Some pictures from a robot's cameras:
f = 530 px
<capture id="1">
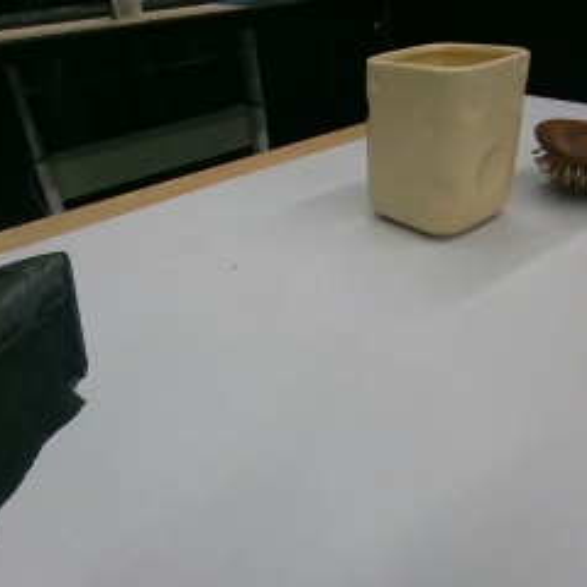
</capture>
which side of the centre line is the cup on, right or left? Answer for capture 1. Right
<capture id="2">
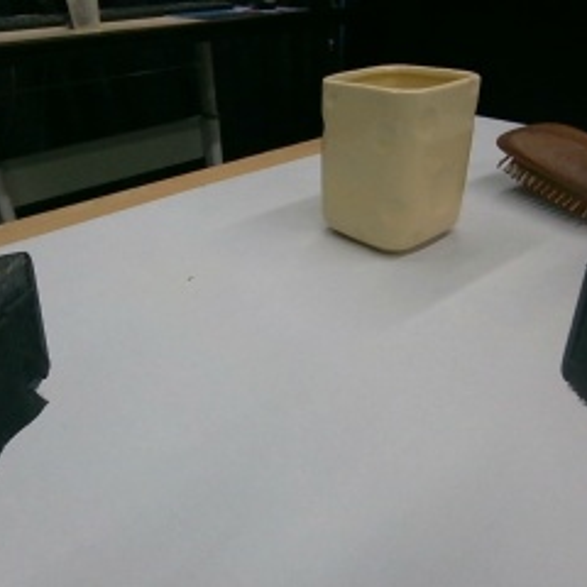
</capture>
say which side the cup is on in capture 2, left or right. Right
